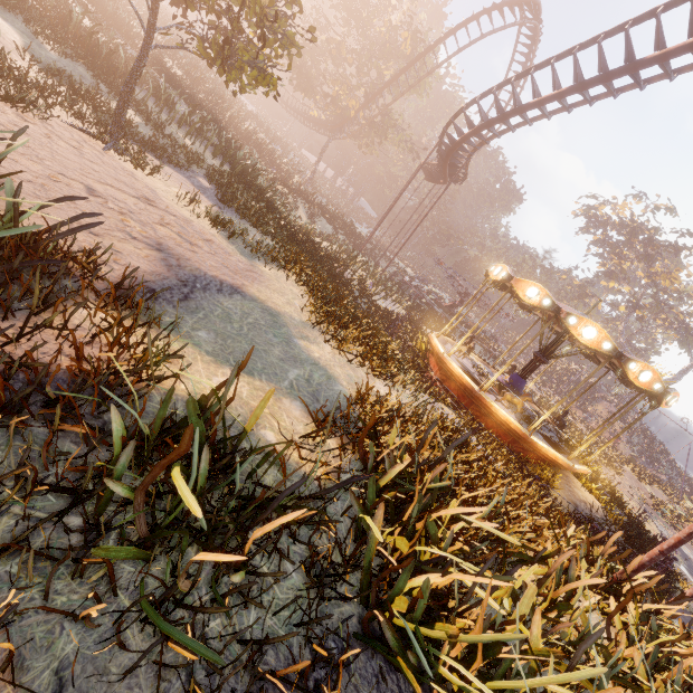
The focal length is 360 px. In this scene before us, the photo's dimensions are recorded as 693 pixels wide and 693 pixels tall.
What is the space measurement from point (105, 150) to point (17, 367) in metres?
7.82

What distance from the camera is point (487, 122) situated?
17.6m

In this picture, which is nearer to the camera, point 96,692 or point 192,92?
point 96,692

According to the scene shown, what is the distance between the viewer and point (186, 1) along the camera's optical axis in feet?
19.7

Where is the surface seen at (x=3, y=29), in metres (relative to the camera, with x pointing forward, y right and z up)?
(8.55, -8.19, 7.57)

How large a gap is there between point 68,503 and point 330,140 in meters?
45.4

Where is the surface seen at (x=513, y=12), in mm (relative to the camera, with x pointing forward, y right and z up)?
(26941, 12520, 25002)

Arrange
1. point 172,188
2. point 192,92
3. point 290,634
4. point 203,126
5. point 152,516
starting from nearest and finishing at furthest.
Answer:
point 290,634 < point 152,516 < point 172,188 < point 203,126 < point 192,92

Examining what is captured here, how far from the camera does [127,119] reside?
1074cm

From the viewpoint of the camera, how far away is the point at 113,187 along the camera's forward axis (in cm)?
674

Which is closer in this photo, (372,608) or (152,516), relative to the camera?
(152,516)

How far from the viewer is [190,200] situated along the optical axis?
902cm

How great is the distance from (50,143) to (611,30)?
1771cm

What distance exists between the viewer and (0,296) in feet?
10.5

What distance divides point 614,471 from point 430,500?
28.5 m

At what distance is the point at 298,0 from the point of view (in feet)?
22.8

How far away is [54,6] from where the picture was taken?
42.5 feet

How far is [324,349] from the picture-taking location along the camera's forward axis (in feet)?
22.6

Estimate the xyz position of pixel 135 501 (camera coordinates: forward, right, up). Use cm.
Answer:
(207, -123, -90)

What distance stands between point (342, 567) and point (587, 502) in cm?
1210

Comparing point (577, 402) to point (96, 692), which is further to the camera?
point (577, 402)

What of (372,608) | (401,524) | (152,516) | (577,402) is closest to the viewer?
(152,516)

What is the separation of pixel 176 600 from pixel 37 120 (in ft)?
29.7
